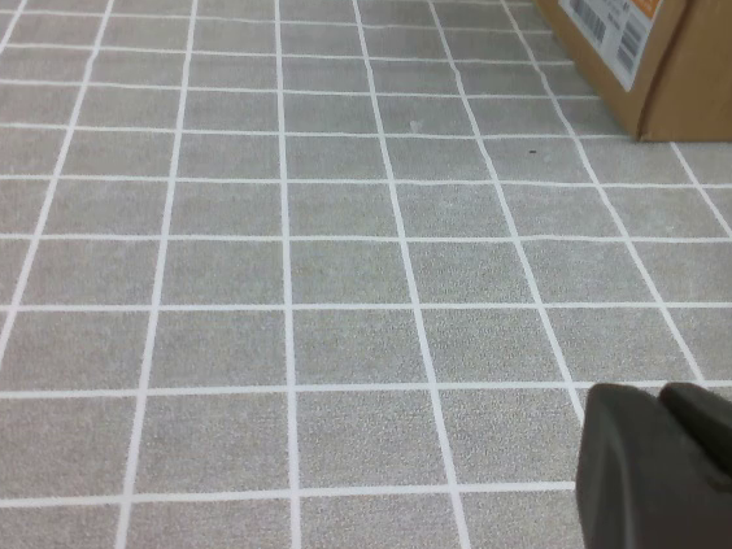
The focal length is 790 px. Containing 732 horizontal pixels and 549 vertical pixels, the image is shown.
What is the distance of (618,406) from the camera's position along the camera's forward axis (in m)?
0.102

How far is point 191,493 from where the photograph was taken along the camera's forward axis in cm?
23.3

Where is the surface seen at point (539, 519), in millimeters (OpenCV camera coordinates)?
(52, 74, 238)

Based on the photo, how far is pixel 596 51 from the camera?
43.2 cm

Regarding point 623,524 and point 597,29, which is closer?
point 623,524

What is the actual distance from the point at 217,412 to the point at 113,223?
107 millimetres

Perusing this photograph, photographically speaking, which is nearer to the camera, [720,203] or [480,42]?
[720,203]

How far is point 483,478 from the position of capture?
0.247 meters

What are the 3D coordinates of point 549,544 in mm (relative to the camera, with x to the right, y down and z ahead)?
(54, 79, 232)

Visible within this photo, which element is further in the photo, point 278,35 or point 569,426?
point 278,35

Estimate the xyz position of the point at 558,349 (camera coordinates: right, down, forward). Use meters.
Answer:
(0.071, 0.028, 0.291)

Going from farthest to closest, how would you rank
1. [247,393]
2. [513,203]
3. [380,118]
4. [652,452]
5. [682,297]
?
[380,118]
[513,203]
[682,297]
[247,393]
[652,452]

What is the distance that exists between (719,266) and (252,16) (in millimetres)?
295

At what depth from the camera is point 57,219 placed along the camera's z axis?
0.319 metres

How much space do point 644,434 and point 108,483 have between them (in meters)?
0.185

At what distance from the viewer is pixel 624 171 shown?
0.382 m

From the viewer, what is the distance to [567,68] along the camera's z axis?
0.456 meters

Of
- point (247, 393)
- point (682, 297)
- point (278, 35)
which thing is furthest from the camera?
point (278, 35)

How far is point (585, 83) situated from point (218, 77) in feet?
0.661

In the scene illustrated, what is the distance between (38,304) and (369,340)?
120mm

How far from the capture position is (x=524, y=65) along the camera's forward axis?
455 millimetres

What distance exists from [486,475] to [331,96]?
233 mm

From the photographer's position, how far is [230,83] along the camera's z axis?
1.348 feet
